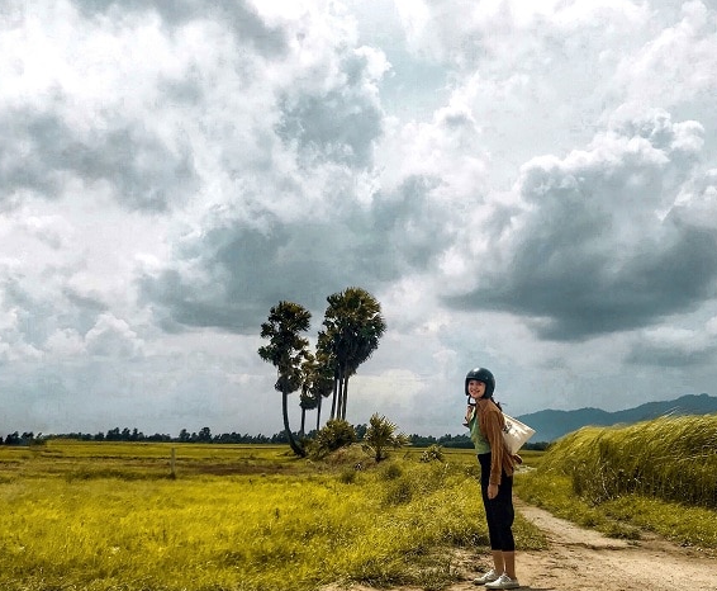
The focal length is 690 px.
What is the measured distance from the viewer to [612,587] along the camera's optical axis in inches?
311

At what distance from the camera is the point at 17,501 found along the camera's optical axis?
18298 mm

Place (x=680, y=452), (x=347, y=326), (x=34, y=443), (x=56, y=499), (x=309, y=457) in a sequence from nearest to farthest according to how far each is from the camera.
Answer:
(x=680, y=452), (x=56, y=499), (x=309, y=457), (x=347, y=326), (x=34, y=443)

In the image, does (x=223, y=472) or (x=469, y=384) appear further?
(x=223, y=472)

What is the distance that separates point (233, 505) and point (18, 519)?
450 cm

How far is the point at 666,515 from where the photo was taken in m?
12.8

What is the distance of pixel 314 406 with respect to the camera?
72.1 metres

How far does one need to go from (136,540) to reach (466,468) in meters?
17.3

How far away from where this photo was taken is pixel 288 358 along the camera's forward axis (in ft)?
212

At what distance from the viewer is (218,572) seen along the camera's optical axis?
856cm

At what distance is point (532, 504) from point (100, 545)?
10.6 meters

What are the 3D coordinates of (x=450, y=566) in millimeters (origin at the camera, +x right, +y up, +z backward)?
(1204, -3549, -8993)

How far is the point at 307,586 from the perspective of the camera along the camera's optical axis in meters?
7.96

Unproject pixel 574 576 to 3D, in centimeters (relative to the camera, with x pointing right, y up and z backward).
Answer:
(271, -353, -857)

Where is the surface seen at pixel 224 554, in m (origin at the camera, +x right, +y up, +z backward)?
(-1.83, -3.57, -9.52)

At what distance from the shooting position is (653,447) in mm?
15336

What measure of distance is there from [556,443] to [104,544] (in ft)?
68.5

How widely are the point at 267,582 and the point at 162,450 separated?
6330 centimetres

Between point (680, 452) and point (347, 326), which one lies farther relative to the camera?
point (347, 326)

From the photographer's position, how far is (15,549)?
9876 millimetres

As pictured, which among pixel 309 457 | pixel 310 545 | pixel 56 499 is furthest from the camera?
pixel 309 457

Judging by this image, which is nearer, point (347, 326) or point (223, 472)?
point (223, 472)

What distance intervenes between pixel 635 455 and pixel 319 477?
17.8 m
